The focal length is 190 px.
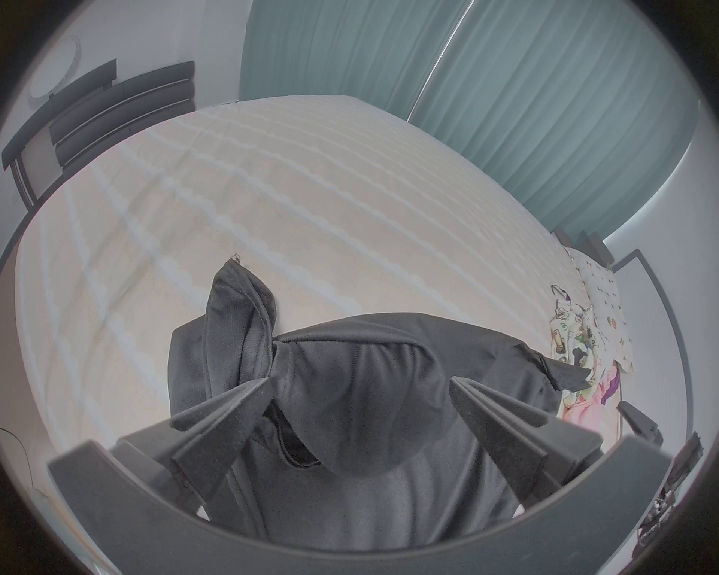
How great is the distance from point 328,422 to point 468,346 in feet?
0.572

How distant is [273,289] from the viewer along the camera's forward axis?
17.1 centimetres

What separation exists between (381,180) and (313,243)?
0.215m

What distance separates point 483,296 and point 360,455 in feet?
0.879

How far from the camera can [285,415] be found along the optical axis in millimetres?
121

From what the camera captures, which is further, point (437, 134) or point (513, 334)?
point (437, 134)

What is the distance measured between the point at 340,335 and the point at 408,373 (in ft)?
0.240

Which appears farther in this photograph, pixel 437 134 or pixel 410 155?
pixel 437 134

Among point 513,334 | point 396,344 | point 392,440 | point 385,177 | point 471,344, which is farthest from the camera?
point 385,177

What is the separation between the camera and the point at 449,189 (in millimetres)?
440

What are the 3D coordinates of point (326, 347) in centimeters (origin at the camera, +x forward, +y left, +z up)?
(15.7, 2.7, -4.9)

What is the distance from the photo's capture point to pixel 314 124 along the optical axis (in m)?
0.407

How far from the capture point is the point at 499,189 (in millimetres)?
731

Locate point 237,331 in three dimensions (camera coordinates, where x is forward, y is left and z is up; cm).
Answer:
(13.6, 9.4, -3.4)

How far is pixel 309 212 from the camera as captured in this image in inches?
9.21

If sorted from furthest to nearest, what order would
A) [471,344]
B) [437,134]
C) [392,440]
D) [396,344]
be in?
[437,134]
[471,344]
[396,344]
[392,440]

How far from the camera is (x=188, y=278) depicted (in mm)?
145

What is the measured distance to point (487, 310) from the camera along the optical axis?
10.17 inches

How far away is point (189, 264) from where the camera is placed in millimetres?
151

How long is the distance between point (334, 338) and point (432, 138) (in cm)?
106.5

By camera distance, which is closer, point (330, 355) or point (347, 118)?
point (330, 355)

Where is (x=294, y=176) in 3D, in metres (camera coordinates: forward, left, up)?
(0.262, 0.096, 0.168)

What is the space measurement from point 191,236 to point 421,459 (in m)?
0.312
